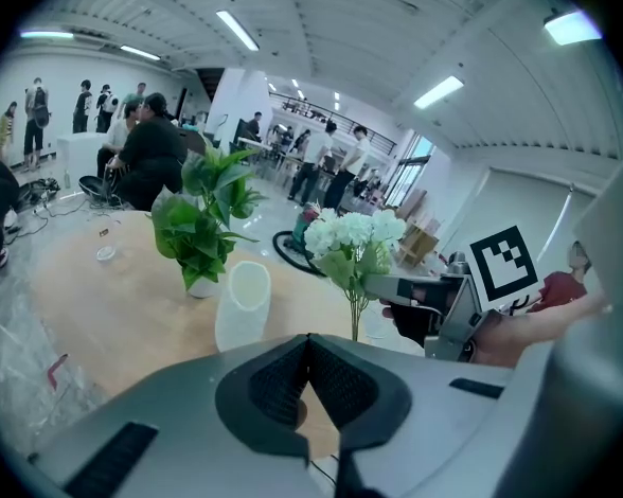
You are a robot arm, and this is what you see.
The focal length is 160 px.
Q: Compute the depth of the spot at pixel x=212, y=220 in camera coordinates. Use centimeters. Return JSON.
A: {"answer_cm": 23.8}
Q: Distance of the spot at pixel x=292, y=215 from the lens? Use centimeters. Return JSON.
A: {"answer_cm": 237.5}
Q: Tell me which of the potted green plant at x=201, y=219 and the spot at pixel x=448, y=198 sits nearer to the lens. Return JSON.
A: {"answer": "potted green plant at x=201, y=219"}
Q: The flowers at x=351, y=241 or the spot at pixel x=309, y=325, which one's closer? Return JSON.
A: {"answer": "flowers at x=351, y=241"}
